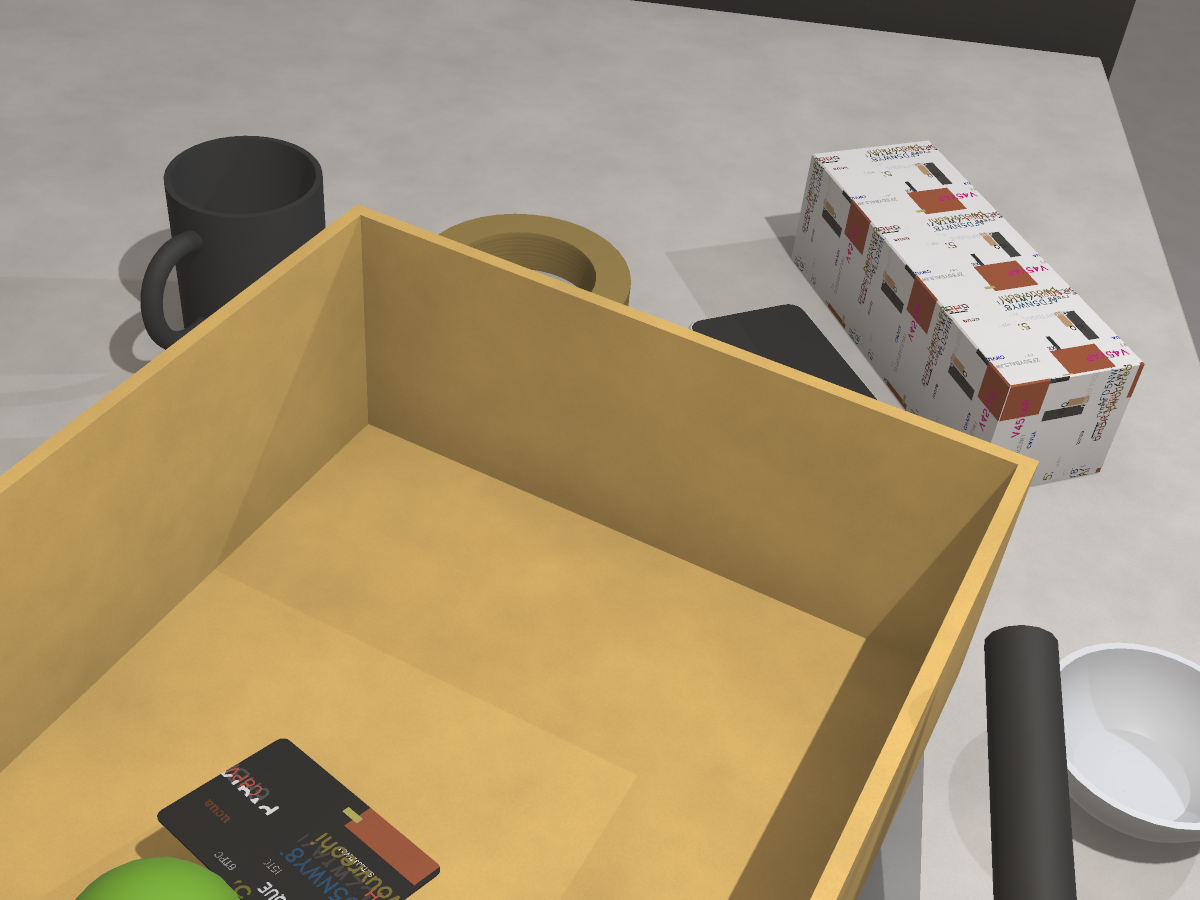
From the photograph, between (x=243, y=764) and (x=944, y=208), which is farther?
(x=944, y=208)

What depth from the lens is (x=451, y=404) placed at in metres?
0.655

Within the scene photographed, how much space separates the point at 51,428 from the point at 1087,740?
479 mm

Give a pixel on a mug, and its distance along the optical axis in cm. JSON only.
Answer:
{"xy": [225, 239], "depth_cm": 67.0}

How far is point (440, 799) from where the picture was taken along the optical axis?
538 millimetres

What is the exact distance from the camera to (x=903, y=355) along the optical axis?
729mm

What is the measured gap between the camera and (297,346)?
23.94 inches

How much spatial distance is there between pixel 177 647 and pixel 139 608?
0.022 meters

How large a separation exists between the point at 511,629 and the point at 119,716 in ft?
0.515

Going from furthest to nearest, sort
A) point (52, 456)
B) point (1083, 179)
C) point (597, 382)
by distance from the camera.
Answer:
point (1083, 179) → point (597, 382) → point (52, 456)

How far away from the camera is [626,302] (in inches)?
29.67

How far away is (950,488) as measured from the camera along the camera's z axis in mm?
548

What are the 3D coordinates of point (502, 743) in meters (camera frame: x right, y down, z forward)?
(-0.038, 0.113, 0.560)

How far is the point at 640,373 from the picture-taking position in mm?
590

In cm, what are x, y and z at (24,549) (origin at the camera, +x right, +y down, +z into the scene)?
(-19.7, 3.4, 49.7)

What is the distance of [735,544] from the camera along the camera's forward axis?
62.0 centimetres

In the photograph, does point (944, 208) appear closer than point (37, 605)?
No

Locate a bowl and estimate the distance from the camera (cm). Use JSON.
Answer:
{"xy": [1134, 739], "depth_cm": 58.5}

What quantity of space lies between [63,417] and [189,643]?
16.2 cm
